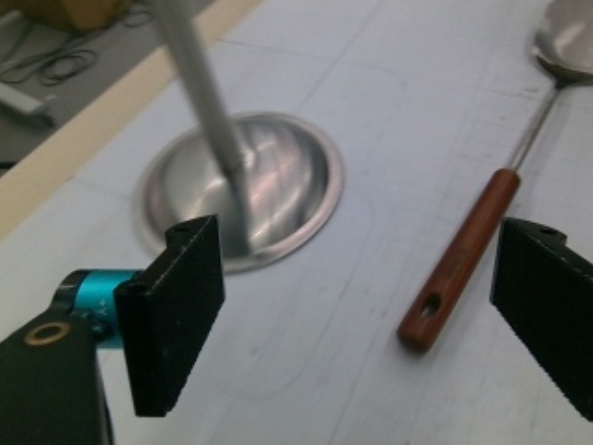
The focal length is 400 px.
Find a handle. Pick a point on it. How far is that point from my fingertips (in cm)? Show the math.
Where the fingertips would meet: at (353, 249), depth ≈ 11.4 cm
Handle: at (428, 312), depth ≈ 19.9 cm
Ahead = object depth - fingertip depth = 19.9 - 11.4 = 8.5 cm
Right of the fingertips ≈ 4.5 cm
Down from the fingertips ≈ 3.7 cm
Total distance = √(ahead² + right² + down²) = √(8.5² + 4.5² + 3.7²) = 10.3 cm
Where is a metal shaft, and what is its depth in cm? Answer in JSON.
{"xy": [219, 121], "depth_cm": 23.8}
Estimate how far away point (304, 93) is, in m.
0.341
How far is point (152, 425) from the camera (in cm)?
19.3
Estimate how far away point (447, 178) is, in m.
0.270
